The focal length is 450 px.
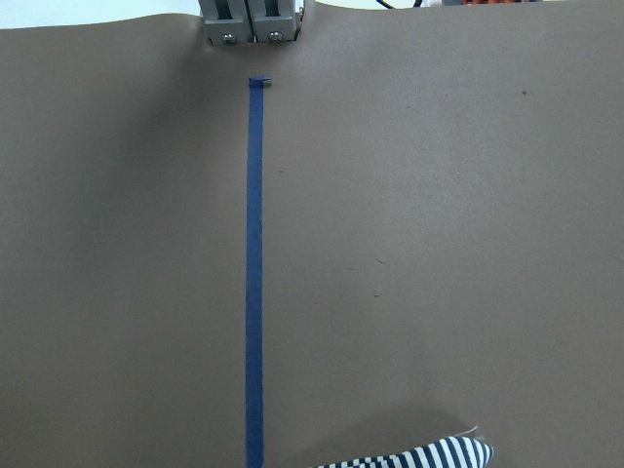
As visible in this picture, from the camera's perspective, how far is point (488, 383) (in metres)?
0.257

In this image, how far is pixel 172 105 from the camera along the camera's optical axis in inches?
12.53

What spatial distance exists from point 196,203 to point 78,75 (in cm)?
13.8

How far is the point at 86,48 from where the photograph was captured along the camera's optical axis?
0.335 meters

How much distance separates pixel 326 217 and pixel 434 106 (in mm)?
111

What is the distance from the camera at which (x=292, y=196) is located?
0.295 m

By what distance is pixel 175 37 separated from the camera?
1.098 feet

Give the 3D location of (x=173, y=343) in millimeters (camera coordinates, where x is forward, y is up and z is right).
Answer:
(268, -66, -83)

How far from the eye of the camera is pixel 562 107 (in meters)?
0.309

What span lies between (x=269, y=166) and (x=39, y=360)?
0.601 feet

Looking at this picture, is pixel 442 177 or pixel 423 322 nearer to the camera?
pixel 423 322

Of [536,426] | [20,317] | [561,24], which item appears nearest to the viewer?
[536,426]

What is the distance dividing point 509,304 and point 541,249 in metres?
0.042

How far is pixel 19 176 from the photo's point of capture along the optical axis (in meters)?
0.305

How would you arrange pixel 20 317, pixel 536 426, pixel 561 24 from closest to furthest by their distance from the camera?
pixel 536 426
pixel 20 317
pixel 561 24

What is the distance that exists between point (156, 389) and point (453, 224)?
0.205 metres

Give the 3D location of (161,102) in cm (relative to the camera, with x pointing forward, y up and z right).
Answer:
(31.9, 9.2, -10.8)

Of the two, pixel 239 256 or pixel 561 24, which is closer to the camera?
pixel 239 256

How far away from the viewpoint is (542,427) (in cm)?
24.9

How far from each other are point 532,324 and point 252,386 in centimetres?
16.9

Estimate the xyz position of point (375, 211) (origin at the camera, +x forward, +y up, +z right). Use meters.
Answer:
(0.290, 0.014, 0.040)

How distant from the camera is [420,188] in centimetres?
29.4

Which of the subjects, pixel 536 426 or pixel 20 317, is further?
pixel 20 317
